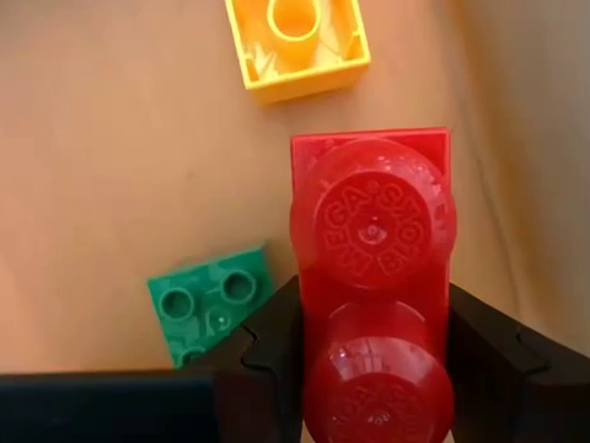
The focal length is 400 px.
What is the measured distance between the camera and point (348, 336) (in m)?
0.070

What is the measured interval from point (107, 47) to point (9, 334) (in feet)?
0.297

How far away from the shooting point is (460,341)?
0.077 m

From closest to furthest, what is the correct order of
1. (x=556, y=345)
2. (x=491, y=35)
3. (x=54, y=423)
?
(x=54, y=423)
(x=556, y=345)
(x=491, y=35)

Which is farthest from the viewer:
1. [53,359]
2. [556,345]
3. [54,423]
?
[53,359]

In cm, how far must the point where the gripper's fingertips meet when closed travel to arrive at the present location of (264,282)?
2.8

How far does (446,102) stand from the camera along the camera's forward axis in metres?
0.117

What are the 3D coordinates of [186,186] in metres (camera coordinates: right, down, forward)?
(-0.032, -0.010, 0.122)

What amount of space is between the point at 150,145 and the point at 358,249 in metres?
0.081

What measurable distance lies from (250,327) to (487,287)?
0.272 ft

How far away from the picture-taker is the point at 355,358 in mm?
67

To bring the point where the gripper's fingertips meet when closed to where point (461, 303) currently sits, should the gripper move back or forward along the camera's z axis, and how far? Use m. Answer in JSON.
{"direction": "back", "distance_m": 0.025}

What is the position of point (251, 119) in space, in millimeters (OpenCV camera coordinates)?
(-13, -30, 121)

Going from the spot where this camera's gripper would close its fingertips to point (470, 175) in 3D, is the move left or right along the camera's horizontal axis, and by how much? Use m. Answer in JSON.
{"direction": "right", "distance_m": 0.034}

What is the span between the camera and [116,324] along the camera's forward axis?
0.125 m

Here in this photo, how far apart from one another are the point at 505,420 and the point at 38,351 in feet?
0.424

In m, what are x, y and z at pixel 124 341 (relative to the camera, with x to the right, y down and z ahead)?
(-0.052, 0.037, 0.125)

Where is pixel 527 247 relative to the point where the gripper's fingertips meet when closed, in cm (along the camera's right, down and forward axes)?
(5.0, -1.1, 0.6)

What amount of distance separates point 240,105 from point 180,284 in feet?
0.180

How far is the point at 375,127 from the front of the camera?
0.392 feet

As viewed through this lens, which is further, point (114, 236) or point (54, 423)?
point (114, 236)

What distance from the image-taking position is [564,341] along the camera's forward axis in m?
0.109

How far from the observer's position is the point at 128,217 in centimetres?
12.3

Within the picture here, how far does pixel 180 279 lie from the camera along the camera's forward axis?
10.6 cm

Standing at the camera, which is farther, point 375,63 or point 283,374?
point 375,63

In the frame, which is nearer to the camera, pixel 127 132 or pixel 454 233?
pixel 454 233

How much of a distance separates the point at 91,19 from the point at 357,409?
12.6 centimetres
